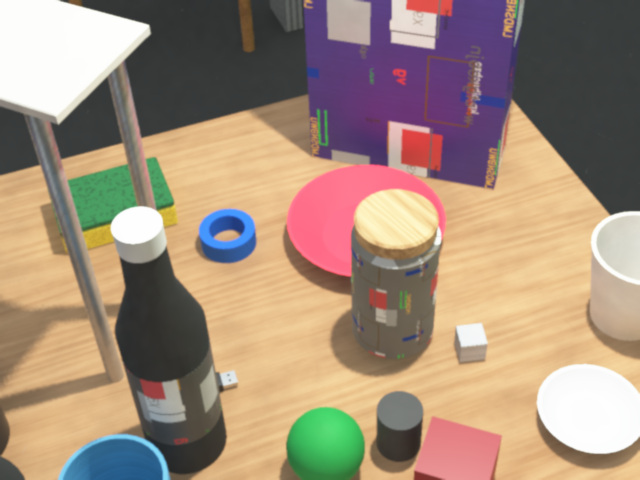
distance from the bottle near [166, 349] to the block near [470, 342] is roughly 26 centimeters
From pixel [139, 68] to the bowl near [590, 408] it is 183 centimeters.
In this image, the depth of the bowl near [590, 408] is roughly 76 centimeters.
Seen from the camera, the block near [470, 342] lies at a depth of 78 centimeters.
From the viewpoint of this photo, the bottle near [166, 349] is 63 centimeters away.
The range from the camera to pixel [312, 116] is 94 centimeters.
Looking through the camera, pixel [139, 68] is about 238 centimeters away.
The photo places pixel [220, 321] at a depth of 83 centimeters.
